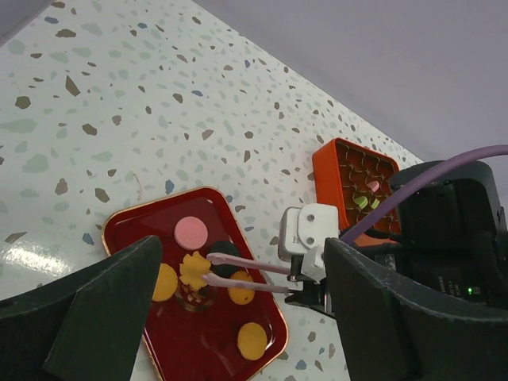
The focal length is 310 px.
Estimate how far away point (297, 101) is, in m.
0.647
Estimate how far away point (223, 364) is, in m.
0.363
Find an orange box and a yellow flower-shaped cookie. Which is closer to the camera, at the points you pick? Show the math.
Orange box: at (348, 168), depth: about 57.1 cm
Yellow flower-shaped cookie: at (194, 266), depth: about 37.8 cm
Compare the depths: 37.8 < 57.1
Answer: yellow flower-shaped cookie
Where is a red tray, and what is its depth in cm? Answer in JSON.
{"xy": [191, 333], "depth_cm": 35.9}
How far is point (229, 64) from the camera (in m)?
0.585
